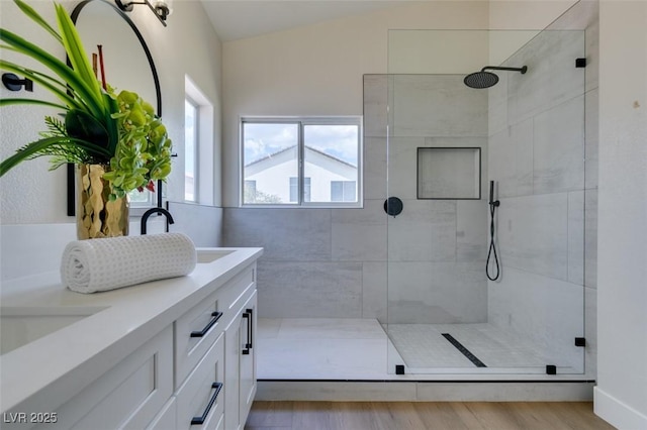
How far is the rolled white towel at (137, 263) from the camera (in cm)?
72.8
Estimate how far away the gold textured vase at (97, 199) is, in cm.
84.7
